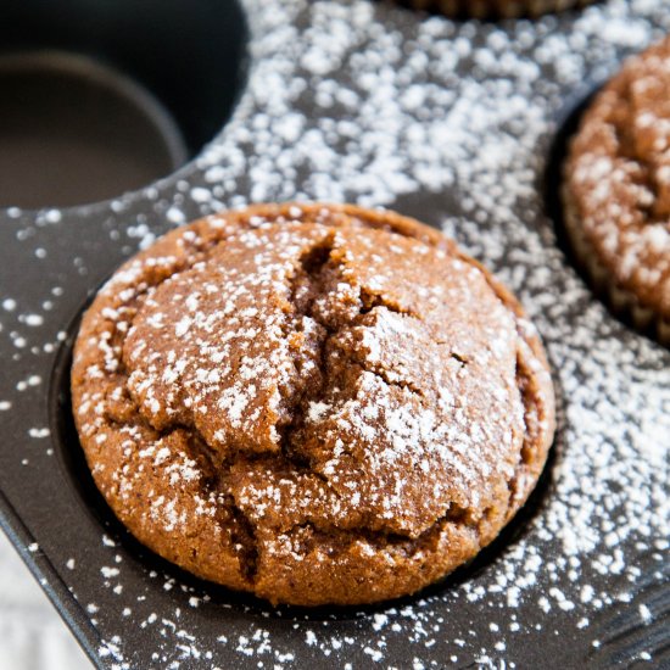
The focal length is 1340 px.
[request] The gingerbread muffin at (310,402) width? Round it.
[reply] Roughly 7 centimetres.
